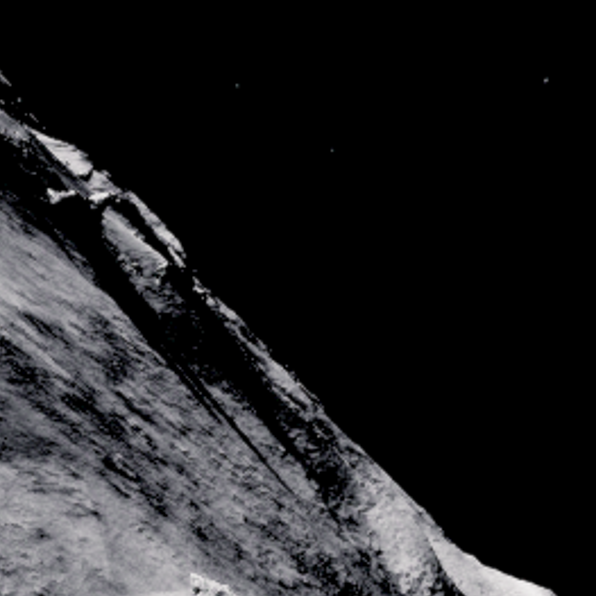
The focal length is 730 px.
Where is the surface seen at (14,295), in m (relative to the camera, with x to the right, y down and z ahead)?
(-11.85, -0.10, 28.96)

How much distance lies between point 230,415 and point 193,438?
1787 centimetres

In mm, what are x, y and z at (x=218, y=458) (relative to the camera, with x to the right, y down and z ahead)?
(-4744, 9048, 41127)

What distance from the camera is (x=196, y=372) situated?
5902cm

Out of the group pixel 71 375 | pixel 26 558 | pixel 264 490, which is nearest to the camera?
pixel 26 558

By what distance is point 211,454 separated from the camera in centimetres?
4048

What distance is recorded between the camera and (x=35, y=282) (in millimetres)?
37017

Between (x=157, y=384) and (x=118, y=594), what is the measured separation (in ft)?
99.7

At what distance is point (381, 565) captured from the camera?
61.4 m

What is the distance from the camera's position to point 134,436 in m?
27.3

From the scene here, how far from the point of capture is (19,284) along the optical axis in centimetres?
3259

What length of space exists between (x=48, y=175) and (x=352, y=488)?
136 ft

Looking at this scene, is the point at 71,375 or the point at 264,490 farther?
the point at 264,490

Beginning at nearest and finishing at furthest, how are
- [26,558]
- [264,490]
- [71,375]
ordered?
[26,558] < [71,375] < [264,490]

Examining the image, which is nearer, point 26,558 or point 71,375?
point 26,558

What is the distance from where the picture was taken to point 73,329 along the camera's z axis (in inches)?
1377

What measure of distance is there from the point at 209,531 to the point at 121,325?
2396cm

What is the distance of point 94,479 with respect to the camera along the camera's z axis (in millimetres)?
17562

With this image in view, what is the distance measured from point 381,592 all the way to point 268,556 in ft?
72.0

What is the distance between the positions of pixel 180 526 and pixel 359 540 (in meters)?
42.4

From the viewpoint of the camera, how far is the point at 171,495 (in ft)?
82.2

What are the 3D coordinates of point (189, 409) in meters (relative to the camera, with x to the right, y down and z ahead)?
(-7.05, 6.88, 45.04)
